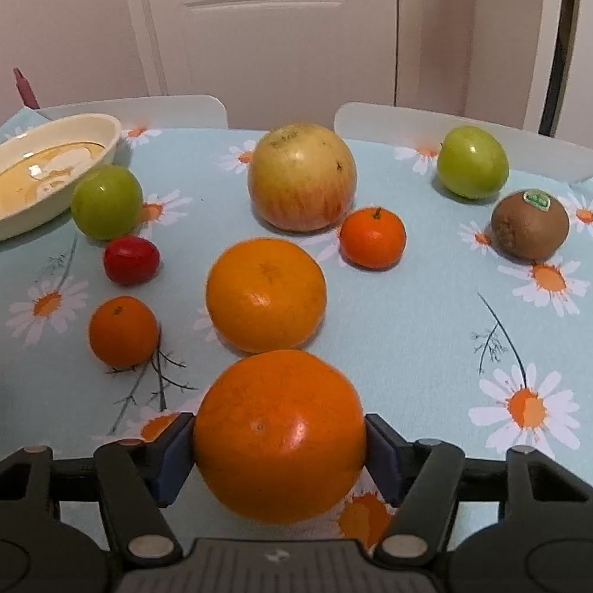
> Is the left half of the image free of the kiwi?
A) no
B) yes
B
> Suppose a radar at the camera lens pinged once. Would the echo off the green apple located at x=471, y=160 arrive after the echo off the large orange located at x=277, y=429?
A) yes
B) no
A
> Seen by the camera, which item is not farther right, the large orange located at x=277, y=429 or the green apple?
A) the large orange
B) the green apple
A
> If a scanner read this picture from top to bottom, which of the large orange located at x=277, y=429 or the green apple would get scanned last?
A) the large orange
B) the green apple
A
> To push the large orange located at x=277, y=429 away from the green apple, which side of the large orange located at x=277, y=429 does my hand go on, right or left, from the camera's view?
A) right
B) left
A
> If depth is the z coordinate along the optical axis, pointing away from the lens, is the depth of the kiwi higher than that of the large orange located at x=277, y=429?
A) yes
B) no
A
